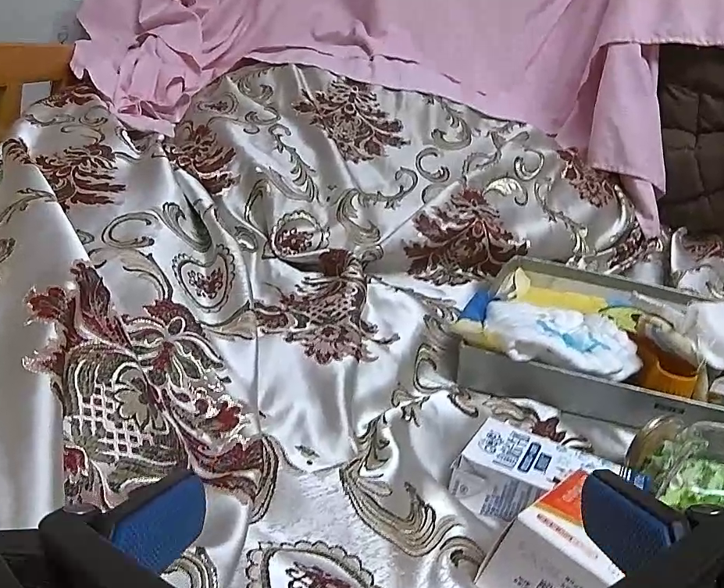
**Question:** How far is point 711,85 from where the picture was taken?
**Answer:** 83.8 centimeters.

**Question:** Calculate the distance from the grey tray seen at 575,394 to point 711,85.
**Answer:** 75.3 centimeters.

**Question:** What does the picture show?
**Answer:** A gripper reaches over a shiny patterned fabric with a pink cloth draped at the back, and an open container of assorted items, cardboard boxes and a clear container with something green on the right.

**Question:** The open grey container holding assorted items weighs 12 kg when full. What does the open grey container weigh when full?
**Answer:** It weighs 12 kg when full.

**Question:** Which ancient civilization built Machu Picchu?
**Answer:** The Inca

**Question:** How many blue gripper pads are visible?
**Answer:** There are two blue gripper pads.

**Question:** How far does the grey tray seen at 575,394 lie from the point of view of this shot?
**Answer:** 41.8 centimeters.

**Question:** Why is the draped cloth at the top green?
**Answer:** The draped cloth at the top is actually pink, not green.

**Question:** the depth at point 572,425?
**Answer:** 39.9 centimeters.

